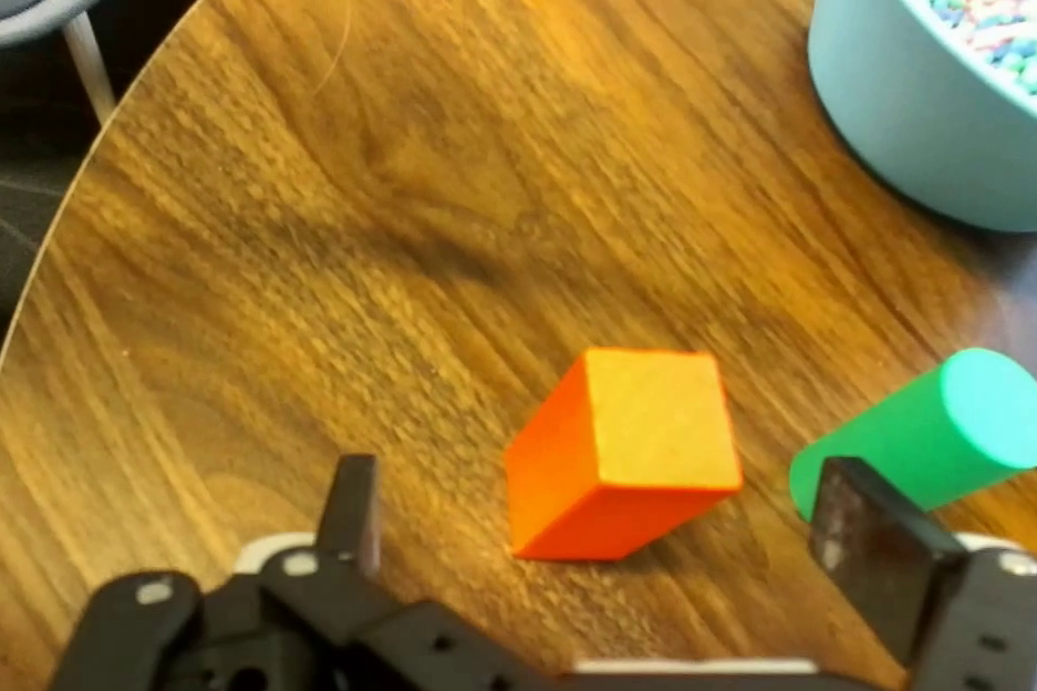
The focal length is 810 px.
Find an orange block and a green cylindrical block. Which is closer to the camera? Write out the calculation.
Orange block: pixel (620, 457), depth ≈ 15.6 cm
Green cylindrical block: pixel (964, 430), depth ≈ 17.7 cm
Compare the depths: 15.6 < 17.7
Closer: orange block
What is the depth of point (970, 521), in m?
0.242
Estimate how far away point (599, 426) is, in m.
0.158
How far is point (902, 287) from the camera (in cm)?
27.5
